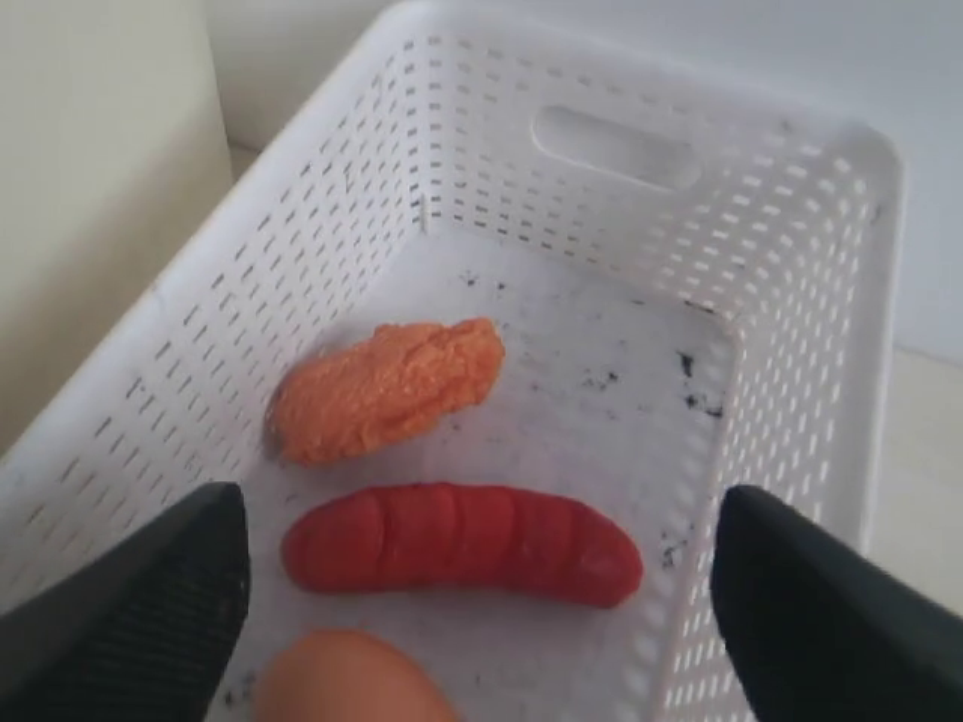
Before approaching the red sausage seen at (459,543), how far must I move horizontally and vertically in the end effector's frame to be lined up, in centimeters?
Left by 0.6 centimeters / down by 4.2 centimeters
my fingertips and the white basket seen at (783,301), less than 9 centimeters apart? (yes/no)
No
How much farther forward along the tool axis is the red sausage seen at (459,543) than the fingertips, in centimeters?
Around 5.6 centimeters
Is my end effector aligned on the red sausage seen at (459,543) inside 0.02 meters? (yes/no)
No
